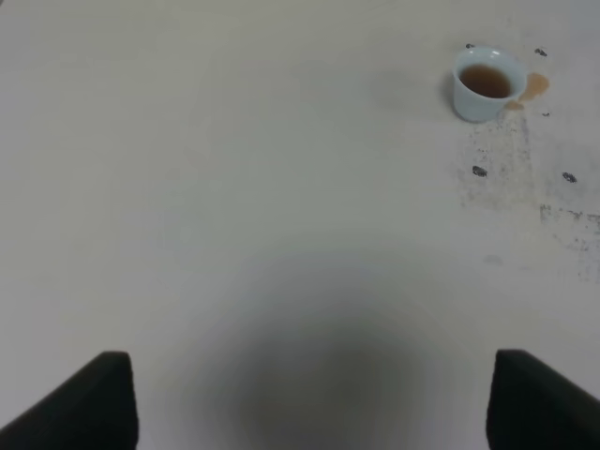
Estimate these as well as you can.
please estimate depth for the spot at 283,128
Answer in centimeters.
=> 45.9 centimeters.
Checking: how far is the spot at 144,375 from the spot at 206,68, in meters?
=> I'd say 0.267 meters.
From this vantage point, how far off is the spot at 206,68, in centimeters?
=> Close to 48.8 centimeters.
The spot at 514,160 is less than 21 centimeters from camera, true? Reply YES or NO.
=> NO
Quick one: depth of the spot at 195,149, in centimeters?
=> About 43.9 centimeters.
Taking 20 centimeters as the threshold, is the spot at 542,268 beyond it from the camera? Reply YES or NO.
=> YES
